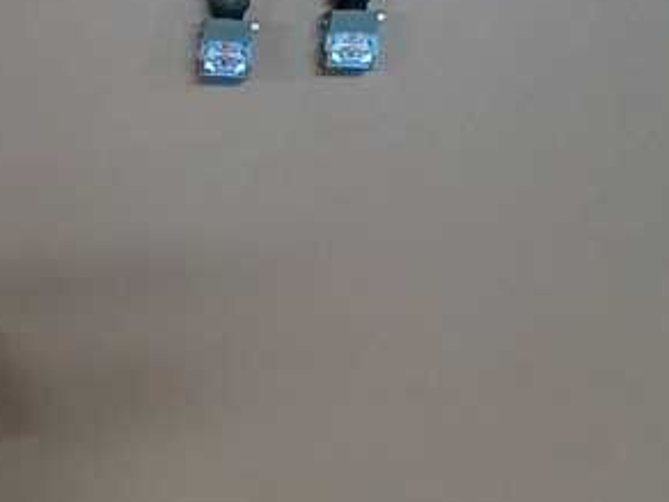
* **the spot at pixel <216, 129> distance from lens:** 0.62 meters
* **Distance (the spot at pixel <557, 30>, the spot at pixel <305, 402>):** 0.32 meters
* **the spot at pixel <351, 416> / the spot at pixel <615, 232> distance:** 0.23 meters
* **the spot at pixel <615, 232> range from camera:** 0.68 meters
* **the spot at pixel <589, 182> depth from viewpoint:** 0.67 meters
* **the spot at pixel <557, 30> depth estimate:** 0.64 meters
